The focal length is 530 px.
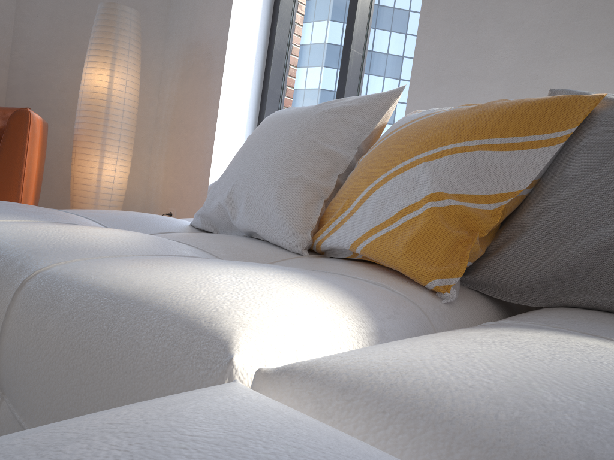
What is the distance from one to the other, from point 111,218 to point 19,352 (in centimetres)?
80

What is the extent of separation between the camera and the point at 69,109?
3.61 metres

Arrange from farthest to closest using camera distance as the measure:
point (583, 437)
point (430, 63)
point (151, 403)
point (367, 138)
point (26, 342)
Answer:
1. point (430, 63)
2. point (367, 138)
3. point (26, 342)
4. point (583, 437)
5. point (151, 403)

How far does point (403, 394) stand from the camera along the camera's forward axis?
0.37 m

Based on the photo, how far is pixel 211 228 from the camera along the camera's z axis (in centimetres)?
144

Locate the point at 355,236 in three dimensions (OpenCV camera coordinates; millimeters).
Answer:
(92, 13, 1019)

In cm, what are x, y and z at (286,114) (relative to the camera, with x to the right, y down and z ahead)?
(-5, -30, 139)

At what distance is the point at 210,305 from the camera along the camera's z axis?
21.2 inches

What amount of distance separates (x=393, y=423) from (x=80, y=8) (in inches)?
155

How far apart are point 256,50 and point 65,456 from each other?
11.3 feet

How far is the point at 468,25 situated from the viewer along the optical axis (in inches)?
88.6

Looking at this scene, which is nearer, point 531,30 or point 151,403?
point 151,403

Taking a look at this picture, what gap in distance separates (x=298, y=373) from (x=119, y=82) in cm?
310

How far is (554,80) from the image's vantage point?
2.02 metres

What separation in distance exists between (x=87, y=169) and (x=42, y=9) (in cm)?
128

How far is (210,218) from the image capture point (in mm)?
1432

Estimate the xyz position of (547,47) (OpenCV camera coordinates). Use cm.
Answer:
(93, -70, 204)

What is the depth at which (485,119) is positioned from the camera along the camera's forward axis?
1.00 metres

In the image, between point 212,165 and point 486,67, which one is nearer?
point 486,67

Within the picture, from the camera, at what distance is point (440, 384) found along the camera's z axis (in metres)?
0.38

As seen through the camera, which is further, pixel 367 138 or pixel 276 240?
pixel 367 138

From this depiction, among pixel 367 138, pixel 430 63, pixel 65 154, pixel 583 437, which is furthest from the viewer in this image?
pixel 65 154

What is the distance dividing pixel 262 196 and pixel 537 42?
145 centimetres
